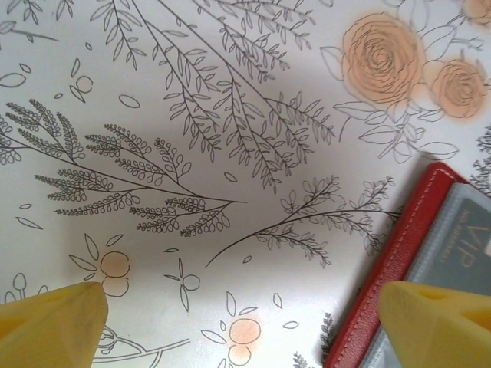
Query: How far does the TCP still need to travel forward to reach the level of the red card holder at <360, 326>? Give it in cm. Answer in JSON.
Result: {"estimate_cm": 1.6}
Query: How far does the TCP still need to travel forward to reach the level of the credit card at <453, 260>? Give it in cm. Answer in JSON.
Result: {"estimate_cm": 3.0}
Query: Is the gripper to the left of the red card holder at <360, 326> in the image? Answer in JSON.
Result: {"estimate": true}
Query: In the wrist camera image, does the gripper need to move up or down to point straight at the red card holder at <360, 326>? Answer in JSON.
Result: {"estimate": "down"}
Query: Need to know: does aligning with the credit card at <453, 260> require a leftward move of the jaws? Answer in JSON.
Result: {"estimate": false}
